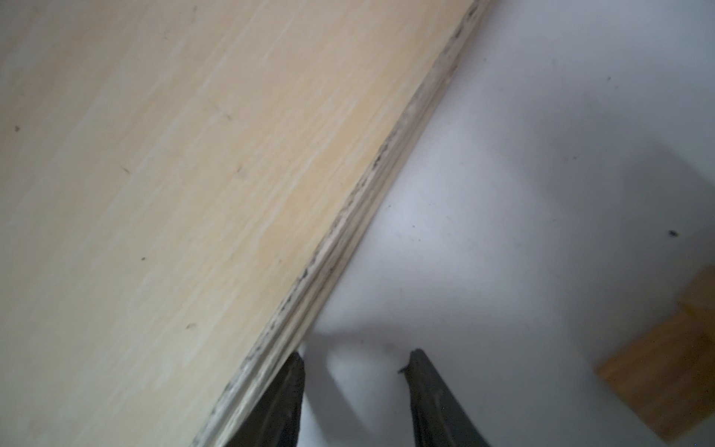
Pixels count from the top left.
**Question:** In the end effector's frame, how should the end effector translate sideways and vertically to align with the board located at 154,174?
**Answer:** Go 0.082 m to the left and 0.059 m up.

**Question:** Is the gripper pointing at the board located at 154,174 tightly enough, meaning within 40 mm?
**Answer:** no

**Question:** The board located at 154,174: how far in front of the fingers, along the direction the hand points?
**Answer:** 0.034 m or so.

